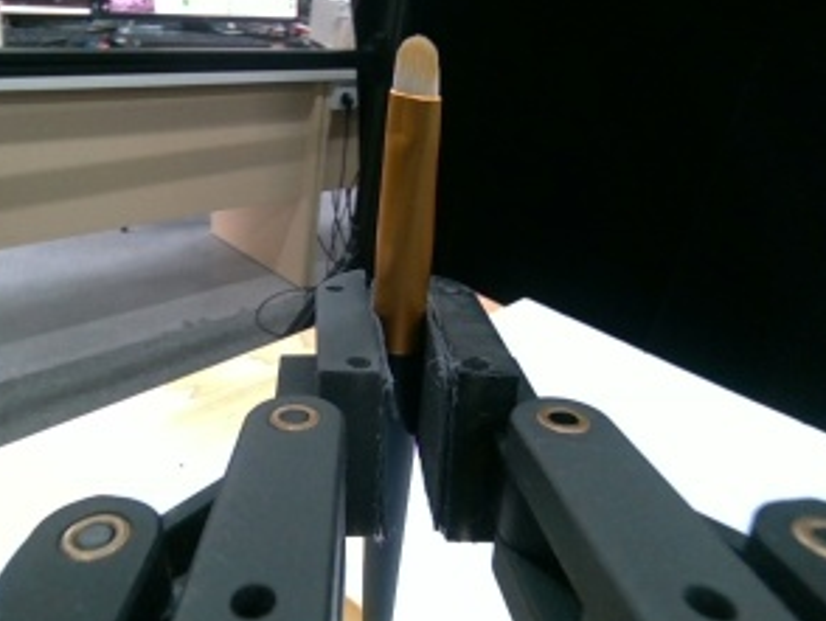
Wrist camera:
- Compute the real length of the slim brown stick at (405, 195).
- approximately 0.048 metres
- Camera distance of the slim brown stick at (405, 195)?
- approximately 0.091 metres
